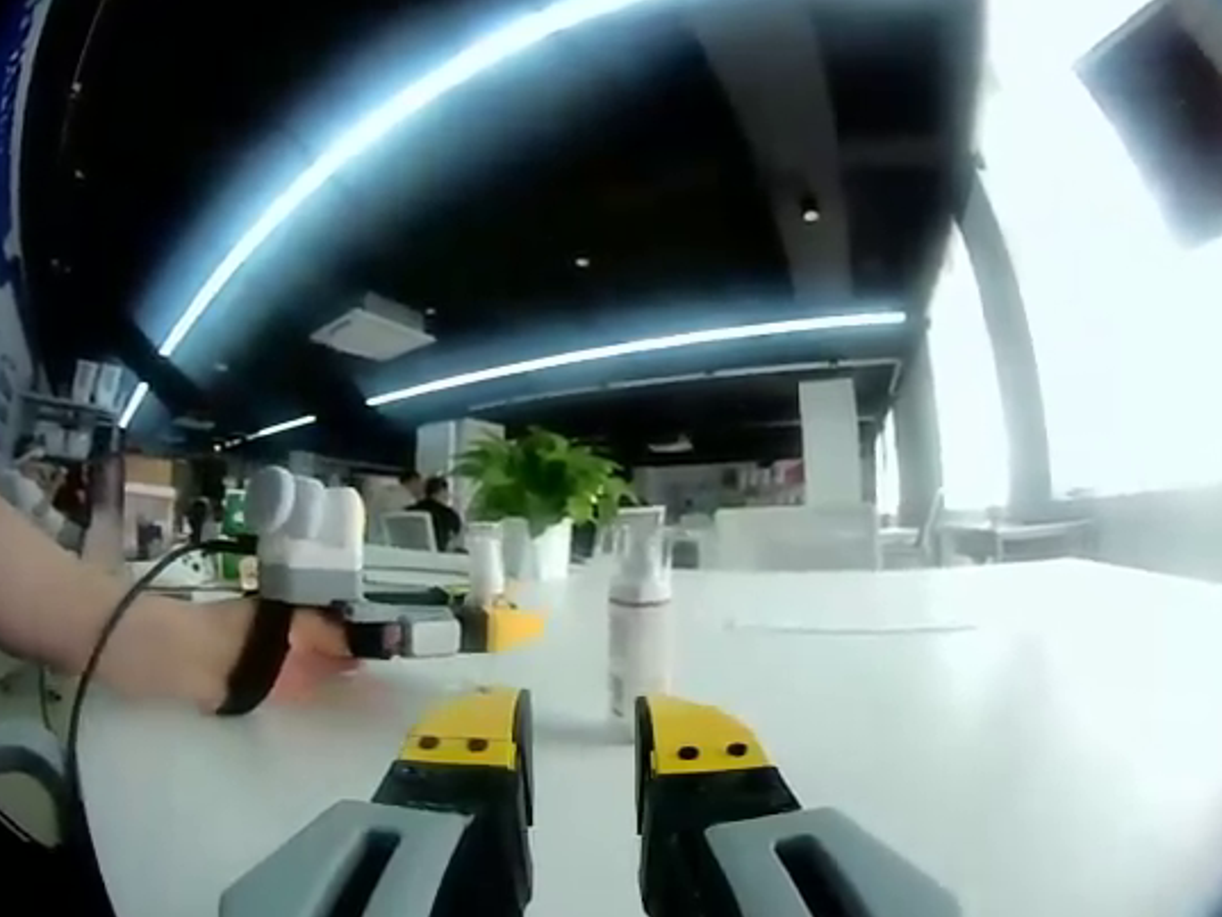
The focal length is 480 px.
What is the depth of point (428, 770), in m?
0.069
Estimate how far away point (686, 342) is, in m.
3.977
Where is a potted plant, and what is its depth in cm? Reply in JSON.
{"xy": [542, 483], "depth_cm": 93.6}
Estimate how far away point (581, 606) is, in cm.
67.5
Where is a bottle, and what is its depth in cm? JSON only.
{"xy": [642, 631], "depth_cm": 24.3}
